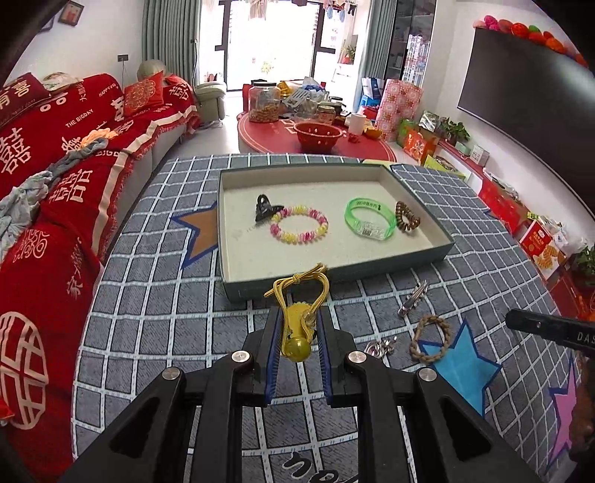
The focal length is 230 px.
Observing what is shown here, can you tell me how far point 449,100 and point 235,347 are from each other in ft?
9.610

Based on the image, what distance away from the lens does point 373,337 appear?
20.2 centimetres

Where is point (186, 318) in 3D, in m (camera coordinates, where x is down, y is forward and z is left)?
(0.061, 0.196, 0.110)

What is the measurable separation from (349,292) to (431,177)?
1.405 ft

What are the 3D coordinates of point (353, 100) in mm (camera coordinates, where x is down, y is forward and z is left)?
(-2299, 2812, -789)

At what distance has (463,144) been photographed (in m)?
1.699

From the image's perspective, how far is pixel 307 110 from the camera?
105.9cm

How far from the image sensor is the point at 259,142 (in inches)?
31.08

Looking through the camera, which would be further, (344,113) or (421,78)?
(421,78)

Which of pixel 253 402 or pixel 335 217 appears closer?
pixel 253 402

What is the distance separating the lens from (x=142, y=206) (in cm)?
29.7

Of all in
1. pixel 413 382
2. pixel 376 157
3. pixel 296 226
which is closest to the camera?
pixel 413 382

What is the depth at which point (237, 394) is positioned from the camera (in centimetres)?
6.2

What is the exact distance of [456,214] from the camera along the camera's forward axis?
1.229 feet

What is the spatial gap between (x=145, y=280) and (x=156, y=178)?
24.0 centimetres

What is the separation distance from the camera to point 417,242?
30.0 centimetres

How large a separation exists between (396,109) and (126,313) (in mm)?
2762
